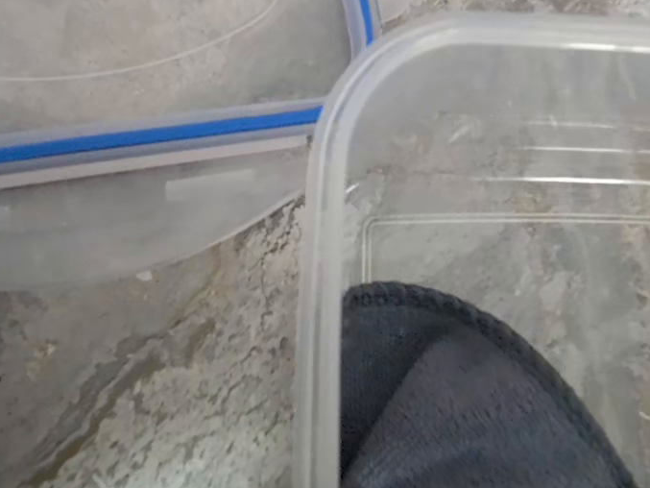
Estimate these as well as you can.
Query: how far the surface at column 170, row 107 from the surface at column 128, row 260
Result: about 3.5 centimeters
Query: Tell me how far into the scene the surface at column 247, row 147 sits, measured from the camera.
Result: about 15.8 centimeters
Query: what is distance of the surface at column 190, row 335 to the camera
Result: about 15.2 centimeters
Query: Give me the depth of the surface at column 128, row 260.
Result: about 14.9 centimeters
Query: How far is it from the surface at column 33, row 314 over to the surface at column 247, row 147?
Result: about 5.9 centimeters
